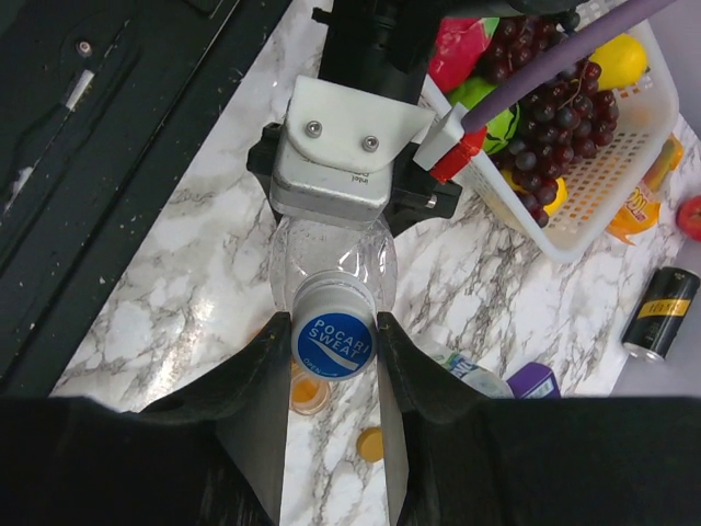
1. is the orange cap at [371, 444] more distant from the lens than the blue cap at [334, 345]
Yes
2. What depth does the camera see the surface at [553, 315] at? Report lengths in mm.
Estimated at 613 mm.
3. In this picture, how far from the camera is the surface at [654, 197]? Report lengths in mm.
Around 552 mm.
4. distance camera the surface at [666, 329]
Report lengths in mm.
Estimated at 640 mm.
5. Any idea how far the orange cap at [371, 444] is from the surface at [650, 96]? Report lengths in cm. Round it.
Just about 53 cm.
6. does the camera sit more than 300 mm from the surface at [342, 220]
No
